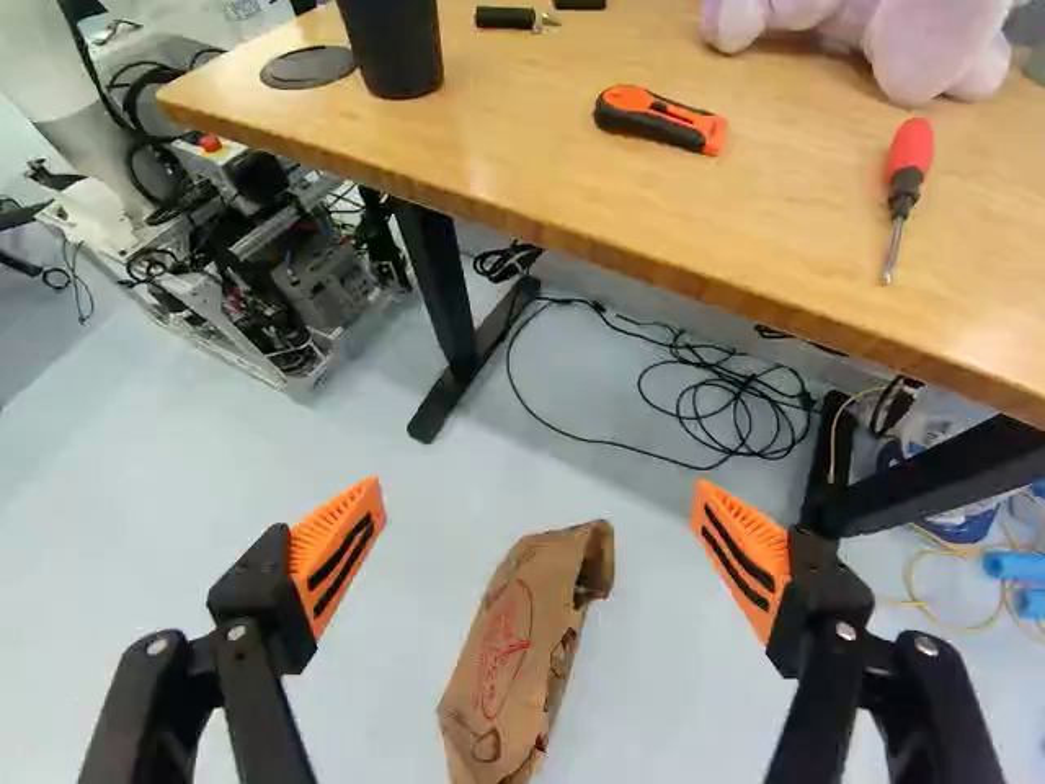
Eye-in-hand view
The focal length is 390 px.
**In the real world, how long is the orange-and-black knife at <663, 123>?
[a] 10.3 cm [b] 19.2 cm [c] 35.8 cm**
a

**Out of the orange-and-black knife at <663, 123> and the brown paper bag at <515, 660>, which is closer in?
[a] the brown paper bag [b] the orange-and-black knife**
b

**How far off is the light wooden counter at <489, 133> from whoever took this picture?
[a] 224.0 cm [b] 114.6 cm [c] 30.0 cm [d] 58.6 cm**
c

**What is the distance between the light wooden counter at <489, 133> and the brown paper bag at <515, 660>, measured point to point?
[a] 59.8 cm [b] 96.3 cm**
a

